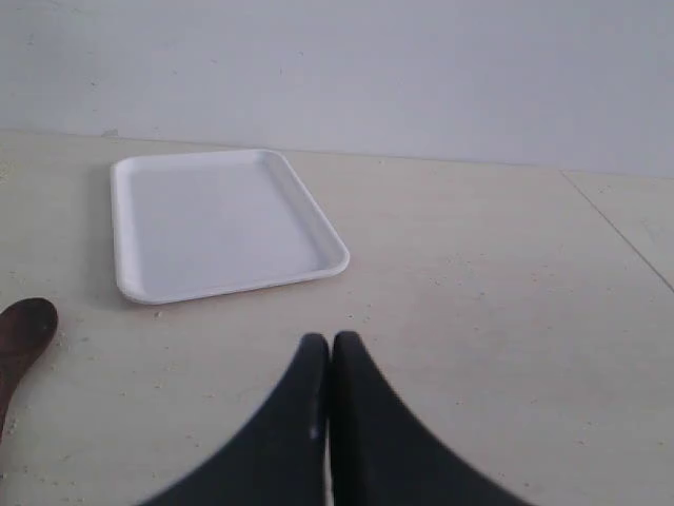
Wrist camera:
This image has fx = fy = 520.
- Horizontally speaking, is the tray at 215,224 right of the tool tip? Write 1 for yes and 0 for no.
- 0
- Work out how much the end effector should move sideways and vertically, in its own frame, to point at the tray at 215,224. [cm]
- left 11.3 cm / down 10.0 cm
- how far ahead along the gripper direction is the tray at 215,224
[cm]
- 38.2 cm
